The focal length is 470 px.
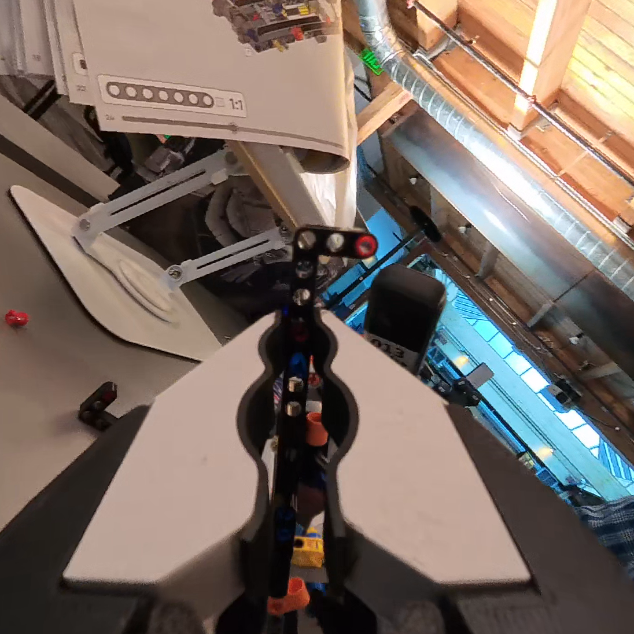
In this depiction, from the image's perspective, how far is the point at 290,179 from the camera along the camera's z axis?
36.9 cm

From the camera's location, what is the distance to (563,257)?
4.438 metres

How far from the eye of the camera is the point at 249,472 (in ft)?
0.251

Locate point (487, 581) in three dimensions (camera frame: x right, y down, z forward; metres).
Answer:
(0.023, 0.036, 0.061)

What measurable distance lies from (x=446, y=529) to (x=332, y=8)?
1.213 ft

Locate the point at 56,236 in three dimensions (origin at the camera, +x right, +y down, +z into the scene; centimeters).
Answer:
(-20.4, -6.0, 36.4)

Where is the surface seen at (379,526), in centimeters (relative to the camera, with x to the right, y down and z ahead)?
(0.9, 3.2, 6.8)

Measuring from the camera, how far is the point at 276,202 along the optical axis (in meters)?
0.394

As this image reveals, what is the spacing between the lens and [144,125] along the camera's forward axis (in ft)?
0.777

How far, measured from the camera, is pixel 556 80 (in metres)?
4.098

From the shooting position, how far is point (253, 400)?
0.314 ft

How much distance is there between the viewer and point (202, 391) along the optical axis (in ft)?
0.315

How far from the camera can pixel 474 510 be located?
0.233ft
